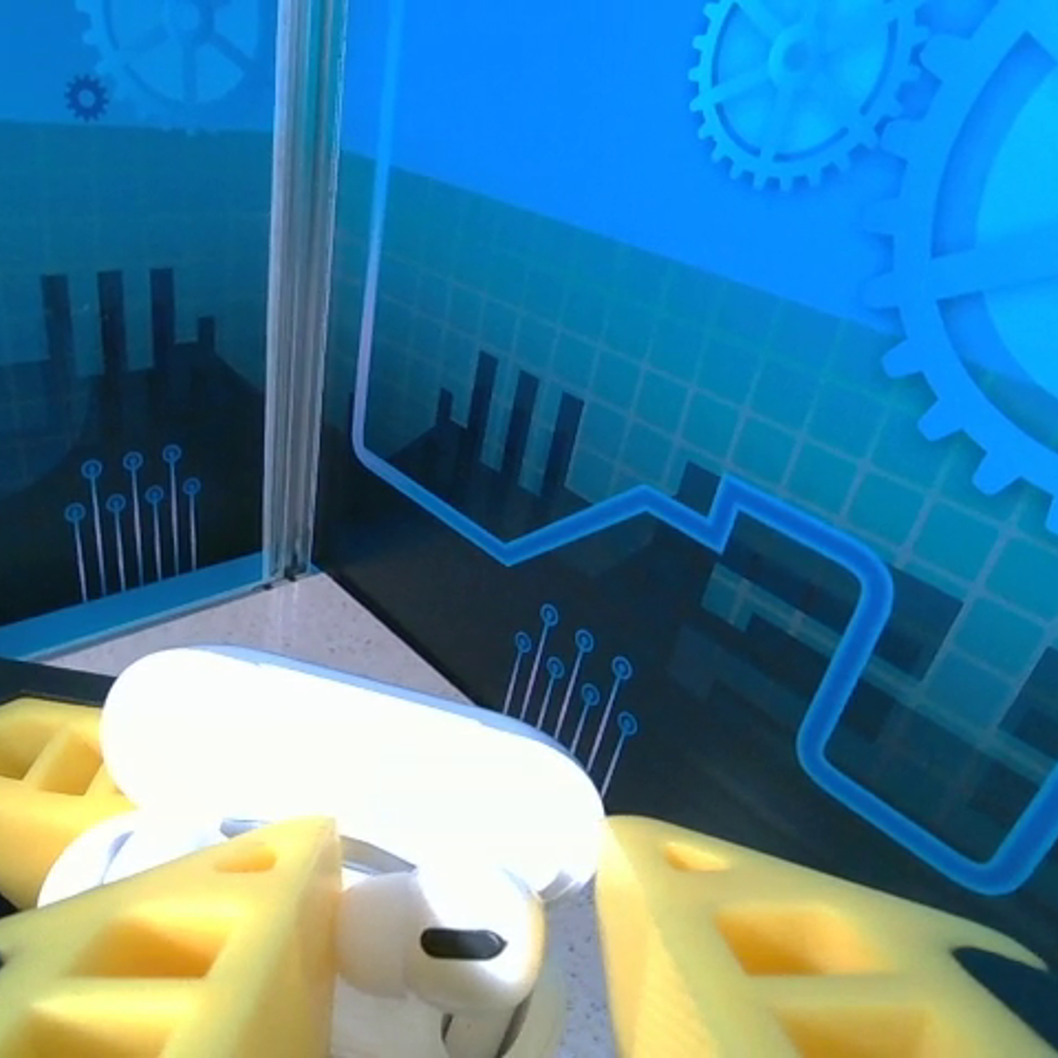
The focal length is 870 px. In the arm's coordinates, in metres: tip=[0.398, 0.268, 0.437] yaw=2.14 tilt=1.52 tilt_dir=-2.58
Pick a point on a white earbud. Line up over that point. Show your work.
White earbud: pixel (448, 937)
Going straight down, the gripper lands at: (467, 858)
Gap right in the image ≈ -0.002 m
Gap up in the image ≈ -0.008 m
Image right, in the arm's axes = (cos(yaw), sin(yaw)) = (cos(2.14), sin(2.14)) = (-0.539, 0.842)
Image up, in the arm's axes = (-sin(yaw), cos(yaw)) = (-0.842, -0.539)
Move = gap right · image right + gap up · image up = -0.002 · (-0.539, 0.842) + (-0.008) · (-0.842, -0.539) = (0.008, 0.003) m
New position = tip + move = (0.398, 0.268) + (0.008, 0.003) = (0.406, 0.271) m
Distance to move = √(0.008² + 0.003²) = 0.009 m
Already lined up (within 0.02 m)? 0.009 < 0.02, so yes
